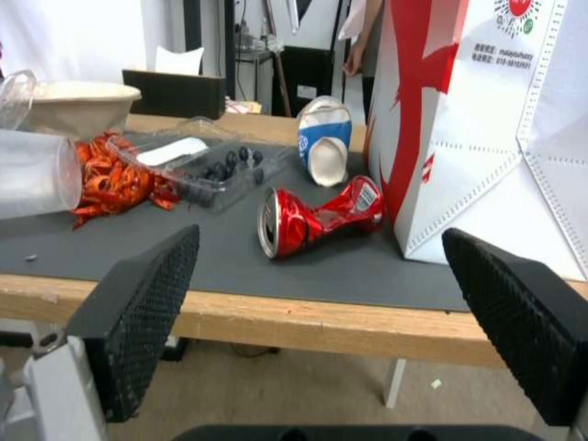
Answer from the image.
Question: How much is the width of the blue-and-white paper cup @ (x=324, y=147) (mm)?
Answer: About 87 millimeters

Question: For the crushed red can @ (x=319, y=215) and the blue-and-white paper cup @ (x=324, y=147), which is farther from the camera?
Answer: The blue-and-white paper cup

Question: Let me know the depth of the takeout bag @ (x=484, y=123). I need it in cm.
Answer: About 26.1 centimeters

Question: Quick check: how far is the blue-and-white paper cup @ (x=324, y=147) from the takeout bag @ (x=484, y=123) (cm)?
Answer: About 22.9 centimeters

